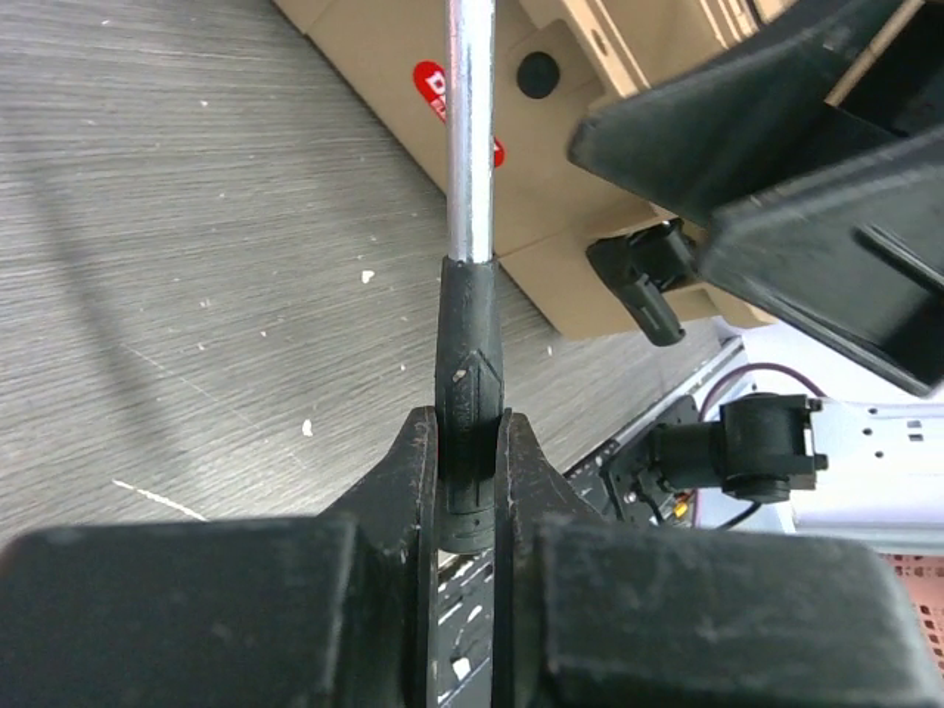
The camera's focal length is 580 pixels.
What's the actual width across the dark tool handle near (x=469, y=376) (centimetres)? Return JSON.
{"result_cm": 1.6}
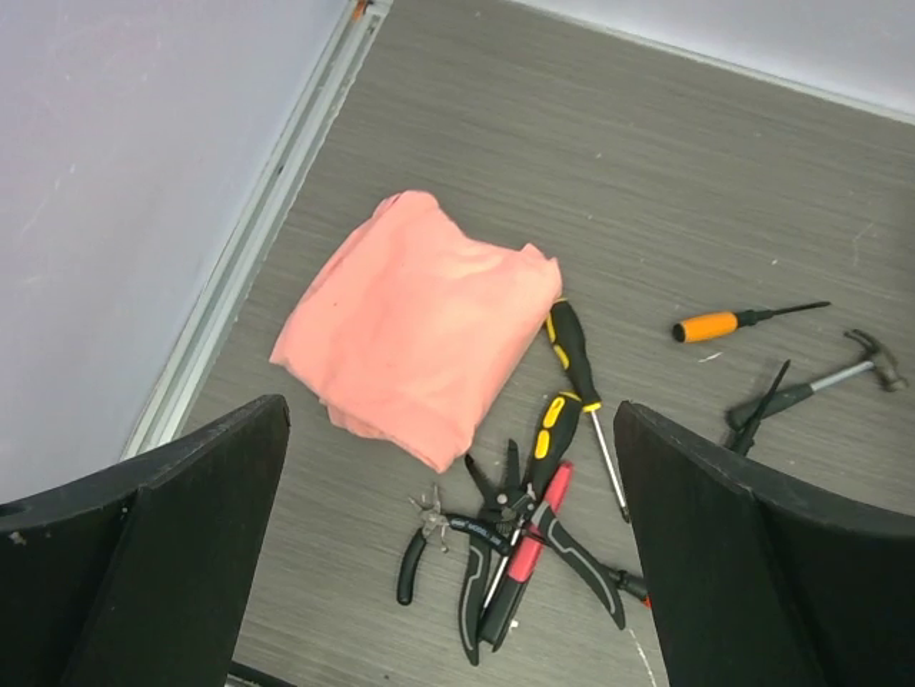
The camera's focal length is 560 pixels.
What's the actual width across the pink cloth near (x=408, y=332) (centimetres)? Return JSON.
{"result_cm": 19.1}
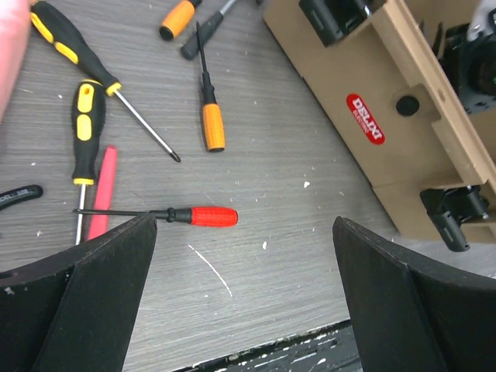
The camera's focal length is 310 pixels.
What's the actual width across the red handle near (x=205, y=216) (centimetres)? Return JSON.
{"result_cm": 2.1}
